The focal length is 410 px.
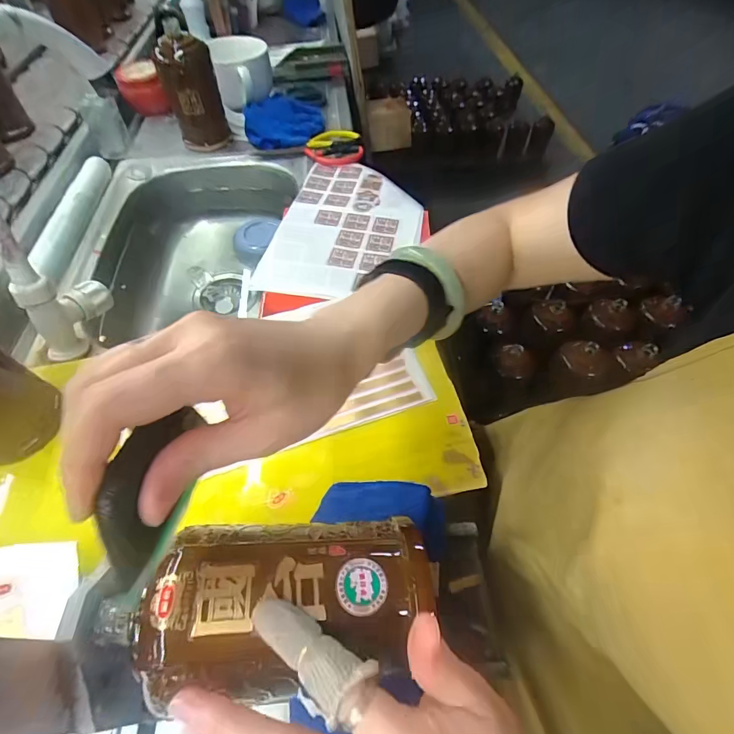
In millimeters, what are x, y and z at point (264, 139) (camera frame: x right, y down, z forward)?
(-189, -421, 762)

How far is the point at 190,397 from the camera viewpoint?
0.16 metres

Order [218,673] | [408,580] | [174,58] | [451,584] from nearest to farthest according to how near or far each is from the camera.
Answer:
[218,673] → [408,580] → [451,584] → [174,58]

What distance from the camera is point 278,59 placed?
3.287 ft

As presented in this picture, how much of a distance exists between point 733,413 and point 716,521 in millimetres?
48

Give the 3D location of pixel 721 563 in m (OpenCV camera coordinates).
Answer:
(0.140, 0.078, 0.163)

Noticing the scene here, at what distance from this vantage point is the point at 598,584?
0.23 m

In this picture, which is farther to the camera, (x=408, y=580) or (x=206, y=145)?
(x=206, y=145)

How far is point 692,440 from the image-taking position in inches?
7.63

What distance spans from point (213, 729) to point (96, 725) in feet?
0.34

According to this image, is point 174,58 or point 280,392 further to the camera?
point 174,58

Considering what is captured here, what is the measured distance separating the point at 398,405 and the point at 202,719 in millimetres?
289

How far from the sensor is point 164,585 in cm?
20.6

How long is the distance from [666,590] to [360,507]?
0.20 meters

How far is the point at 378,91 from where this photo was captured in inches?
81.73

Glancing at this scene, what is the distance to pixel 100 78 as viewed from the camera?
1.379 ft

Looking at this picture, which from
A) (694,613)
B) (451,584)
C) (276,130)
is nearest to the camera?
(694,613)

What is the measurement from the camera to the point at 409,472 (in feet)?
1.26

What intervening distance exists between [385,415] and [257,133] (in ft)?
2.13

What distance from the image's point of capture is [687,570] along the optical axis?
0.18 meters

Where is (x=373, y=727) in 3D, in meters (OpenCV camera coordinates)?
(0.003, 0.150, 0.171)

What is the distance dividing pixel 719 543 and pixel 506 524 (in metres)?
0.19

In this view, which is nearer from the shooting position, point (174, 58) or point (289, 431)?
point (289, 431)
